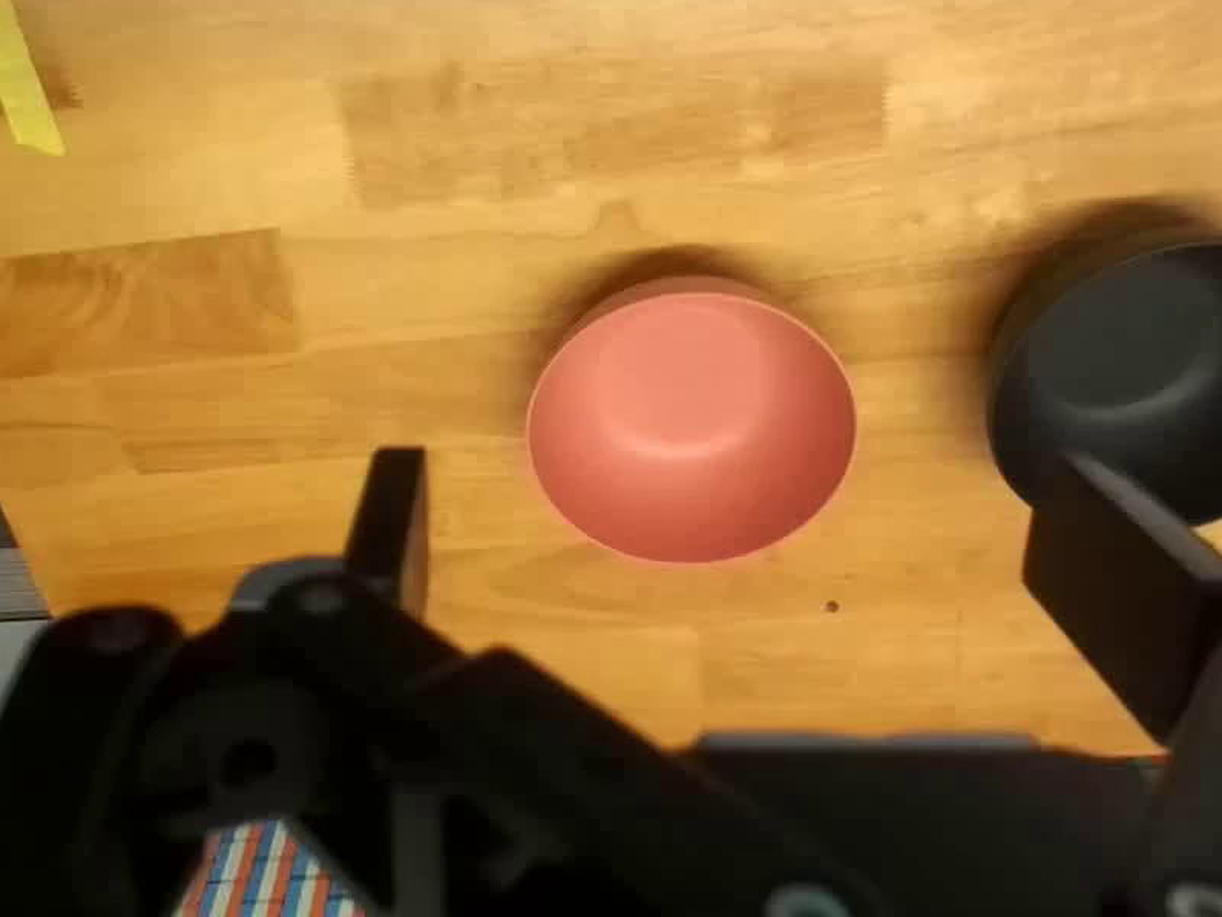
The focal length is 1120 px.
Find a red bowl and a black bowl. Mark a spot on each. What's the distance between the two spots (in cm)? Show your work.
Red bowl: at (693, 397), depth ≈ 64.6 cm
Black bowl: at (1178, 347), depth ≈ 60.5 cm
Difference across the image ≈ 25.6 cm
Depth difference = 64.6 − 60.5 = 4.1 cm
Total distance = √(difference across the image² + depth difference²) = √(25.6² + 4.1²) = 25.9 cm
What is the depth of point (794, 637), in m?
0.74
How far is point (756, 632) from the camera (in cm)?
73.7
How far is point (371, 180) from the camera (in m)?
0.59
